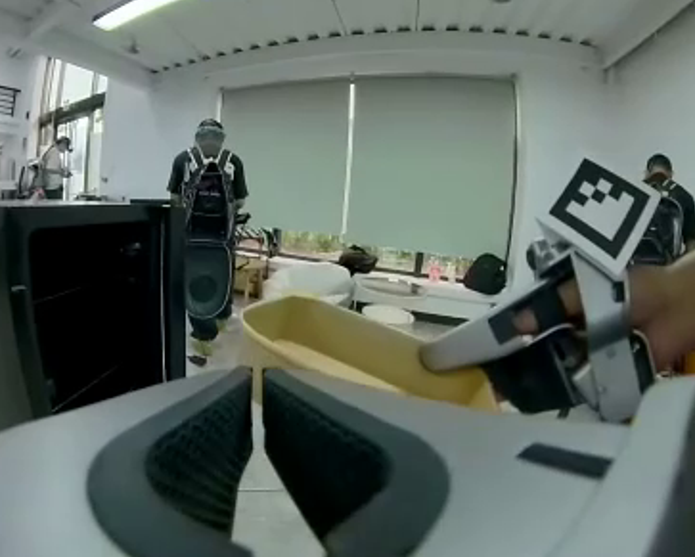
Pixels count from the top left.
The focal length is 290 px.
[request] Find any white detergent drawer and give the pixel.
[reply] not in the image
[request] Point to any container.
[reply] <358, 345>
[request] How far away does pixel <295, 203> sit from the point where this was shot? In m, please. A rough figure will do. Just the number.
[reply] 3.3
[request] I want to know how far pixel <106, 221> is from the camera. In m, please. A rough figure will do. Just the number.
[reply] 0.4
